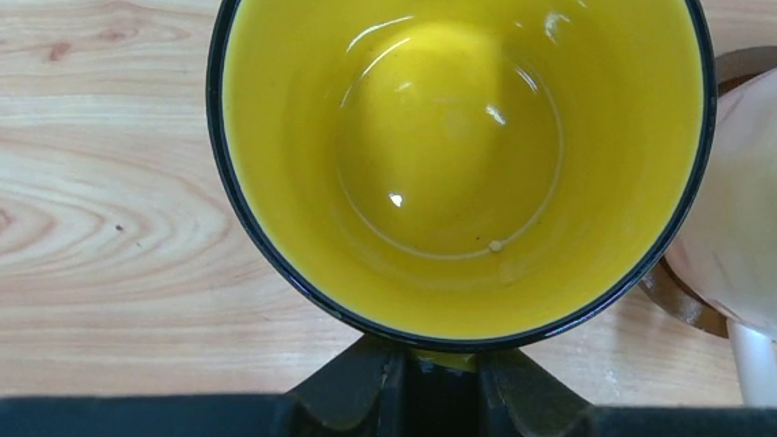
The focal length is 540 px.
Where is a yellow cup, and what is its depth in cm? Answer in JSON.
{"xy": [462, 103], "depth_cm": 13.8}
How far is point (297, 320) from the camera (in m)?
0.21
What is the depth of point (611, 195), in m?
0.12
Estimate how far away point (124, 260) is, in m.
0.20
